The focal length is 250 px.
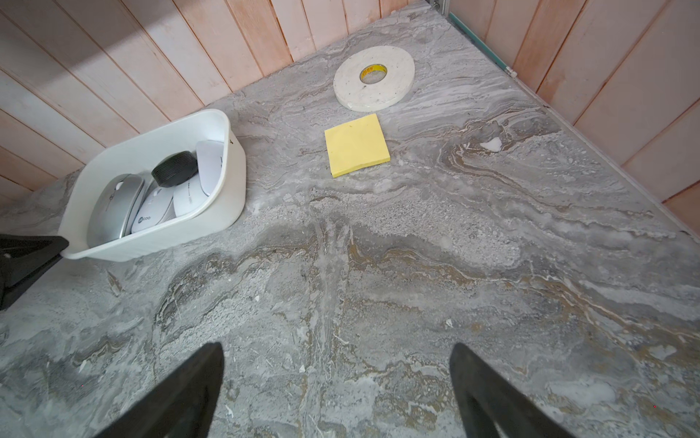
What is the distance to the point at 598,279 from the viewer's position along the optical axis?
0.21 metres

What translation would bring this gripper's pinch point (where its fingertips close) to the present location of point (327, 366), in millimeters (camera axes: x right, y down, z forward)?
(-9, 84, 140)

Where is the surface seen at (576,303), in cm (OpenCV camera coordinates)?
(20.5, 6.9, 20.7)

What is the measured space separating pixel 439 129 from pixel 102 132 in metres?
0.61

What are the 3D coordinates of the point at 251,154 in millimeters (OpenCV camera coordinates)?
(-134, -91, 390)

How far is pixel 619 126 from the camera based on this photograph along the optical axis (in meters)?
0.27

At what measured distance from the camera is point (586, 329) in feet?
0.65

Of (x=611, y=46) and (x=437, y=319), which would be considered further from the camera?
(x=611, y=46)

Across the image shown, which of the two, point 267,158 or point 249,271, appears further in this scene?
point 267,158

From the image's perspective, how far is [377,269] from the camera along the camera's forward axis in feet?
0.86

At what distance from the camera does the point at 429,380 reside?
0.21 meters

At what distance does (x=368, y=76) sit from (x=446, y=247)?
285 mm

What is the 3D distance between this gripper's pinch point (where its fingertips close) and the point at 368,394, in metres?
0.16

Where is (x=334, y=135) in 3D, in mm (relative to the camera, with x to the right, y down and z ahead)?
(-1, -106, 349)

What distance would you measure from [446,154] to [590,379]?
0.23m

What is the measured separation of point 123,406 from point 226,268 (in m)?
0.17

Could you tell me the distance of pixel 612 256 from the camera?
0.21m

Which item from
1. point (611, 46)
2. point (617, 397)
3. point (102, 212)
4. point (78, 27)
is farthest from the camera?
point (78, 27)

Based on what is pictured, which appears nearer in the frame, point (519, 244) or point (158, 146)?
point (519, 244)

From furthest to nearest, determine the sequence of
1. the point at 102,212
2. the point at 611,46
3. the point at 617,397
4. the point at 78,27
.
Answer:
the point at 78,27 → the point at 102,212 → the point at 611,46 → the point at 617,397

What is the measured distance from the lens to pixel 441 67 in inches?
14.38

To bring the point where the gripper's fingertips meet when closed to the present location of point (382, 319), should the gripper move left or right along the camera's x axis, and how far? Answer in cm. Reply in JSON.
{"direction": "right", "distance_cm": 4.6}

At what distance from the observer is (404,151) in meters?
0.32

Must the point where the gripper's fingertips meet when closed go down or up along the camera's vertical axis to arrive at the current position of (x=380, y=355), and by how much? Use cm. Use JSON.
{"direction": "down", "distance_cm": 7.1}

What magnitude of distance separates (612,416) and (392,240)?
198 millimetres

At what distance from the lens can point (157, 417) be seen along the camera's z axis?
2.45 inches

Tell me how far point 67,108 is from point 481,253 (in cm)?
69.0
